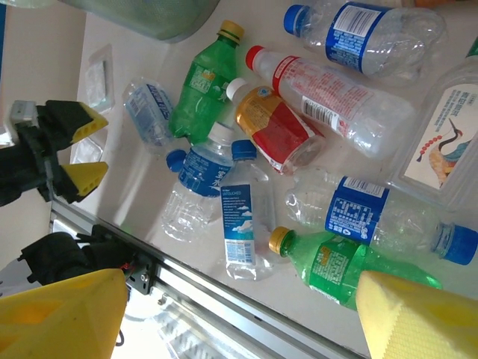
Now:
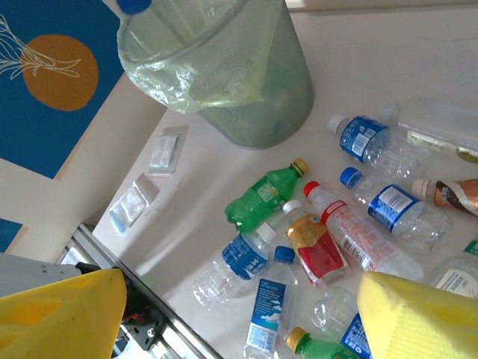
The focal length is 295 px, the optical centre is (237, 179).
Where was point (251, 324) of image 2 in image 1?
[225, 241]
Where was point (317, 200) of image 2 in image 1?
[262, 67]
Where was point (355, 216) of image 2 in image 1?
[309, 67]
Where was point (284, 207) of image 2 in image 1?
[227, 91]
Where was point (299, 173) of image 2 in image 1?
[233, 40]
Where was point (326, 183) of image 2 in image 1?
[273, 44]
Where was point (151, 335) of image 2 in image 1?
[146, 279]
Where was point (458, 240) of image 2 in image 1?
[458, 48]
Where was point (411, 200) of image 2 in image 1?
[378, 13]
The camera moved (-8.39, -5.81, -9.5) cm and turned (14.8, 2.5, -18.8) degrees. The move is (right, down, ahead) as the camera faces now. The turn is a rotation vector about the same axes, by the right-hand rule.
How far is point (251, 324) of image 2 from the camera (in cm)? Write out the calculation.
Match in image 1: (225, 241)
Lens distortion: small
Without the rotation = (225, 241) rotated by (-14.8, -2.5, 18.8) degrees = (176, 316)
Parallax in x = 176 - 251 = -75 px
Pixels from centre = 176 - 237 = -61 px
Depth = (focal length * move right - pixels from centre * move ahead) / parallax = (295 * (-8.39) - (-61) * (-9.5)) / (-75) = (-2475.05 - 579.5) / (-75) = -3054.55 / (-75) = 40.7 cm
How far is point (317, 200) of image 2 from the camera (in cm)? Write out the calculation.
Match in image 1: (262, 67)
Lens distortion: small
Without the rotation = (262, 67) rotated by (-14.8, -2.5, 18.8) degrees = (269, 158)
Parallax in x = 269 - 317 = -48 px
Pixels from centre = 269 - 237 = 32 px
Depth = (focal length * move right - pixels from centre * move ahead) / parallax = (295 * (-8.39) - 32 * (-9.5)) / (-48) = (-2475.05 - (-304)) / (-48) = -2171.05 / (-48) = 45.2 cm
